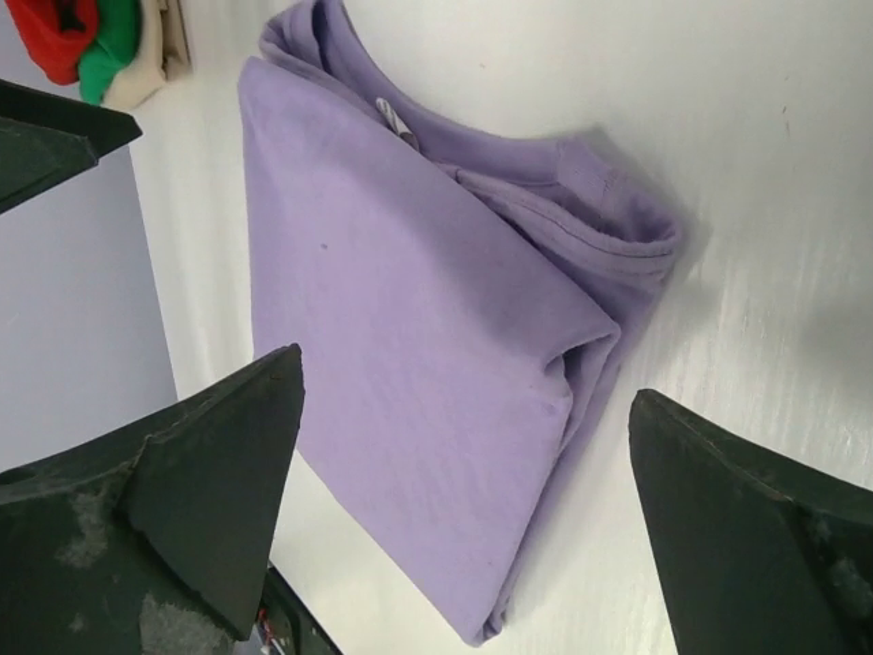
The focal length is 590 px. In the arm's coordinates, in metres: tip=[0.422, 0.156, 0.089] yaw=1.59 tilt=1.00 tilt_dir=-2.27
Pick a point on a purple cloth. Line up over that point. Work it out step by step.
Purple cloth: pixel (461, 262)
Where the gripper would land: (555, 365)
Error right in the image ~ -0.043 m
Error up in the image ~ 0.024 m
Image right, in the arm's axes = (cos(yaw), sin(yaw)) = (cos(1.59), sin(1.59)) = (-0.019, 1.000)
Image up, in the arm's axes = (-sin(yaw), cos(yaw)) = (-1.000, -0.019)
Move = error right * image right + error up * image up = -0.043 * (-0.019, 1.000) + 0.024 * (-1.000, -0.019) = (-0.023, -0.043) m
New position = tip + move = (0.422, 0.156) + (-0.023, -0.043) = (0.399, 0.113) m
Length of the move = sqrt((-0.023)**2 + (-0.043)**2) = 0.049 m
Lined up before the move (within 0.02 m)? 0.049 >= 0.02, so no
